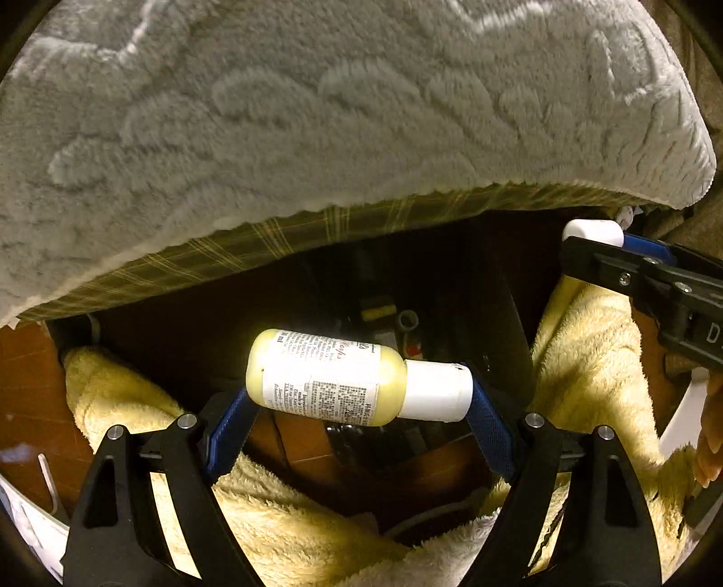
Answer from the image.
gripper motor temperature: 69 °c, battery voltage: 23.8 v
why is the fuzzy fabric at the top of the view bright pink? it's not pink, it's grey
The spot at (483, 200) and the grey plush blanket @ (316, 113): distance? Use a full sentence. The spot at (483, 200) and the grey plush blanket @ (316, 113) sit about 134 mm from each other.
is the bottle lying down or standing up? lying on its side
Need to know the nearer one: the grey plush blanket @ (316, 113) or the spot at (483, 200). Use a full sentence. Of the grey plush blanket @ (316, 113) and the spot at (483, 200), the one in front from the camera's view is the grey plush blanket @ (316, 113).
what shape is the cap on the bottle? it's a short cylinder.
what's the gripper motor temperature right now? the gripper motor is at 69 °c.
Depth estimate for the spot at (257, 492), please. Use a full sentence. The spot at (257, 492) sits 207 mm from the camera.
For this image, determine the depth of the spot at (299, 440). Use a full sentence. The estimated depth of the spot at (299, 440) from the camera is 381 mm.
